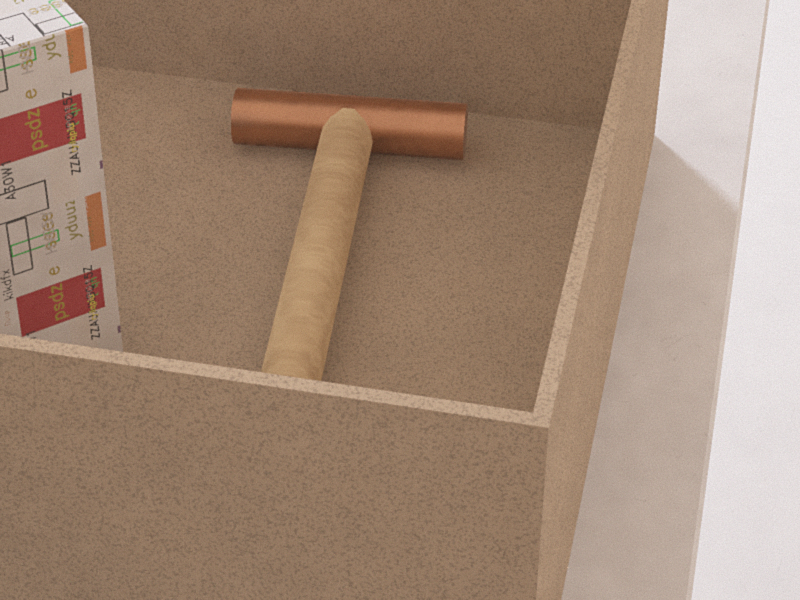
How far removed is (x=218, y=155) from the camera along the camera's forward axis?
3.111ft

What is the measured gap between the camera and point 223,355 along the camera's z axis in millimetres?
836

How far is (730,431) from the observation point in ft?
5.763

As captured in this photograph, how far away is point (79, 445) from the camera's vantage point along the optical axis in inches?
23.78

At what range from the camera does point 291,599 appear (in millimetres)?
628

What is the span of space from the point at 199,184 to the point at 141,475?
34.1 centimetres

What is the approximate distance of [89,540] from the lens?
0.630 meters

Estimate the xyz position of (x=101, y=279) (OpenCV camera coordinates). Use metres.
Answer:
(-0.120, -0.008, 0.803)

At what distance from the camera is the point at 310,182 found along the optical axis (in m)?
0.898

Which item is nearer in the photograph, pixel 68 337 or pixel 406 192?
pixel 68 337

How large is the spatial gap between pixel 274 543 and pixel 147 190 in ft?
1.137

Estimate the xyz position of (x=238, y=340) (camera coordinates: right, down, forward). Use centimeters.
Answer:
(-6.8, 1.7, 84.4)

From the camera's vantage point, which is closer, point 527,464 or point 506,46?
point 527,464

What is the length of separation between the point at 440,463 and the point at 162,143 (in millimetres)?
418

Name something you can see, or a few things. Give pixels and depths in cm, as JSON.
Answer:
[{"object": "hammer", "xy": [333, 194], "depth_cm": 88.2}]

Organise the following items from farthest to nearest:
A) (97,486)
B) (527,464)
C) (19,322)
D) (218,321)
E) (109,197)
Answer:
1. (109,197)
2. (218,321)
3. (19,322)
4. (97,486)
5. (527,464)

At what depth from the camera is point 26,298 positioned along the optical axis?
788mm

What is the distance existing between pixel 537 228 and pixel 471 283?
5.1 centimetres
